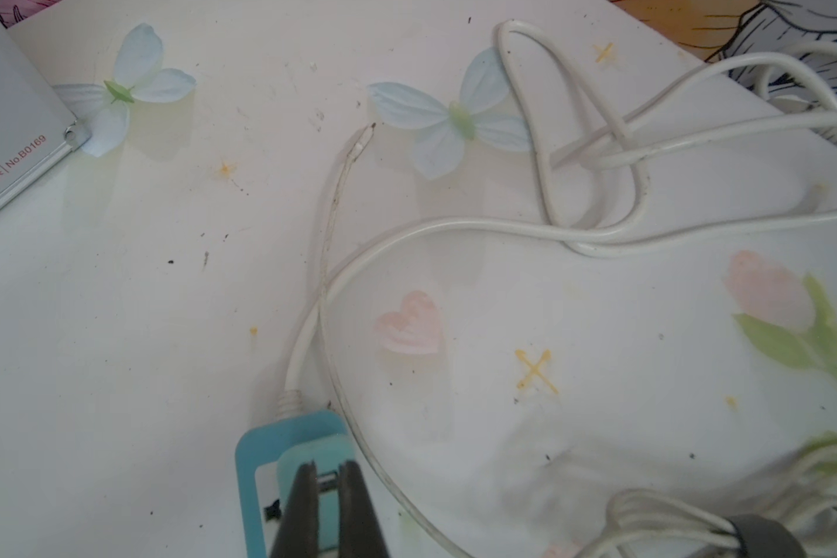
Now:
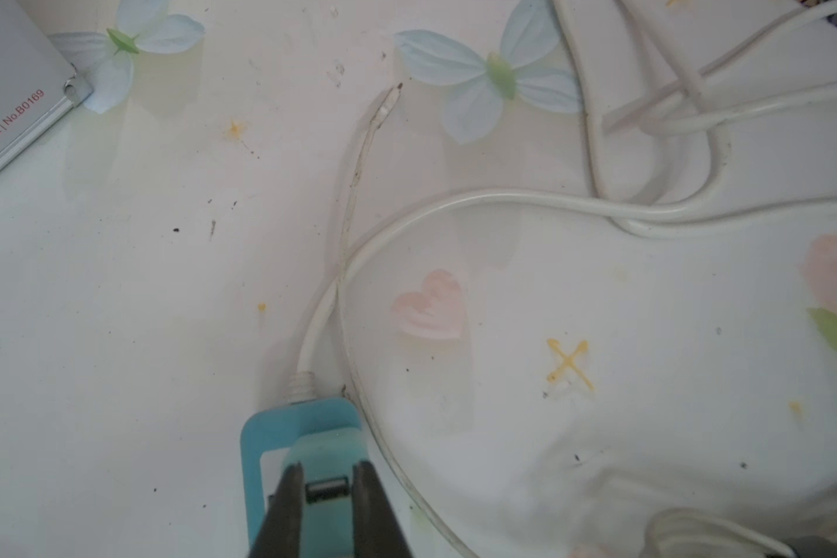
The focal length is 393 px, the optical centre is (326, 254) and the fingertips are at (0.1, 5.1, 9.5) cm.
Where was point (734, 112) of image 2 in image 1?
[652, 149]
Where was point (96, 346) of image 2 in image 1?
[91, 375]
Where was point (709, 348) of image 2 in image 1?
[653, 352]
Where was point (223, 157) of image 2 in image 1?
[214, 194]
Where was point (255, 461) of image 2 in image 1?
[250, 475]
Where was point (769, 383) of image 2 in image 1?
[705, 380]
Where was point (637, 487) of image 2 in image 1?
[599, 479]
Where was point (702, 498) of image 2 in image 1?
[654, 483]
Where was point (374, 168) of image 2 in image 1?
[351, 198]
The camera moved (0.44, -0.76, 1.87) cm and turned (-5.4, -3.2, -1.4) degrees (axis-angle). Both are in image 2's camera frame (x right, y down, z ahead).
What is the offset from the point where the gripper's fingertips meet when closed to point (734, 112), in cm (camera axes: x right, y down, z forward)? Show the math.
Same point in image 1: (652, 149)
Lens distortion: small
With the camera's turn undone = (652, 149) rotated by (5.4, 3.2, 1.4) degrees = (705, 111)
Disparity in x = 705 - 734 = -29 px
Pixels from centre = 705 - 326 = 379 px
Depth = (focal length * move right - pixels from centre * move ahead) / disparity = (393 * 0.44 - 379 * 1.87) / (-29) = (172.92 - 708.73) / (-29) = -535.81 / (-29) = 18.5 cm
Right of the camera ~ 19.2 cm
Down from the camera ~ -6.3 cm
Offset = (right, down, depth) - fingertips = (19.2, -6.3, 18.5) - (0.1, 5.1, 9.5) = (19.1, -11.4, 9.0) cm
Is that point where the fingertips would close? no
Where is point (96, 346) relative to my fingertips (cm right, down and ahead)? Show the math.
Same point in image 1: (91, 375)
Lens distortion: small
With the camera's turn undone = (91, 375) rotated by (5.4, 3.2, 1.4) degrees = (123, 327)
Disparity in x = 123 - 96 = 27 px
Pixels from centre = 123 - 326 = -203 px
Depth = (focal length * move right - pixels from centre * move ahead) / disparity = (393 * 0.44 - (-203) * 1.87) / 27 = (172.92 - (-379.61)) / 27 = 552.53 / 27 = 20.5 cm
Right of the camera ~ -12.0 cm
Down from the camera ~ 4.4 cm
Offset = (right, down, depth) - fingertips = (-12.0, 4.4, 20.5) - (0.1, 5.1, 9.5) = (-12.1, -0.7, 11.0) cm
Is that point where the fingertips would close? no
